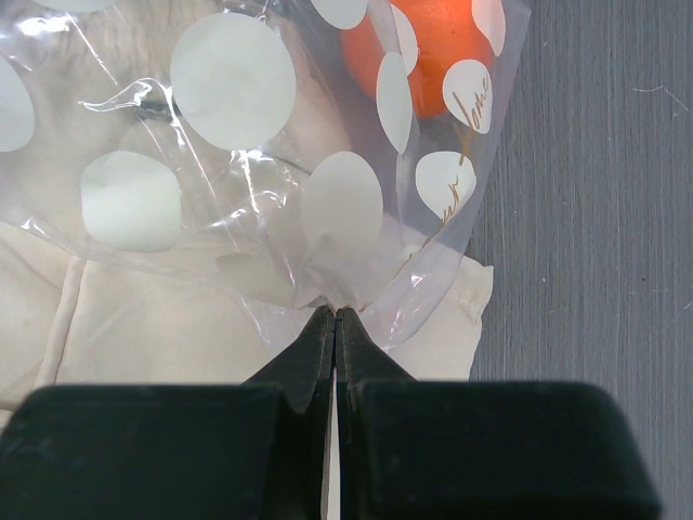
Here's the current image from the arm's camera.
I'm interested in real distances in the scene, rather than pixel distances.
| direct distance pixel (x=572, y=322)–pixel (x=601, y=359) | 39 mm. |
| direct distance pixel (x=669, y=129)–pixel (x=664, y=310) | 134 mm. |
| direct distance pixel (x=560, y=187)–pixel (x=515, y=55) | 90 mm. |
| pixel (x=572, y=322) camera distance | 290 mm. |
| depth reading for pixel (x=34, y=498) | 30 mm. |
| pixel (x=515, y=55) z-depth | 265 mm. |
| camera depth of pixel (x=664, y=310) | 315 mm. |
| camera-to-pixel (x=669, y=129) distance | 310 mm. |
